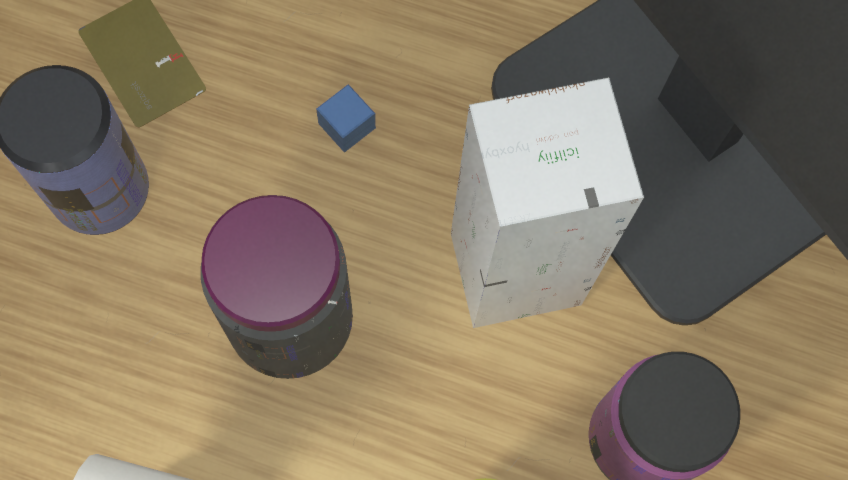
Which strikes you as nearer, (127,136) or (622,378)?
(622,378)

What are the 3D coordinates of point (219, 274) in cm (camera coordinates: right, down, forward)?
(-10.9, 1.8, 65.3)

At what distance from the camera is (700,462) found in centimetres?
65.3

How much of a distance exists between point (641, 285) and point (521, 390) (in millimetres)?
103

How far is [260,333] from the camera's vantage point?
66.1 centimetres

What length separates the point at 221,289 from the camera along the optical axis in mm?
650

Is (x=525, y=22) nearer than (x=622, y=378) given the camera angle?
No

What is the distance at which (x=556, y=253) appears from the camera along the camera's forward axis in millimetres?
654

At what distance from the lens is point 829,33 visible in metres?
0.592

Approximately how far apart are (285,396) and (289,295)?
0.137m

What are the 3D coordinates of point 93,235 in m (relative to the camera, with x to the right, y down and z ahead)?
(-0.215, -0.003, 0.797)

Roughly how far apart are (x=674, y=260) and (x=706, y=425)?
15.7 centimetres

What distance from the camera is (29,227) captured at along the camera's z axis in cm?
79.7

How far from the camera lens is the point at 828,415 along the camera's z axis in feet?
2.533

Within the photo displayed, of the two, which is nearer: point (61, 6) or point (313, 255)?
point (313, 255)

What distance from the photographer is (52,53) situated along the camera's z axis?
0.835 m

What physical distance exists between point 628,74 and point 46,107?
14.93 inches
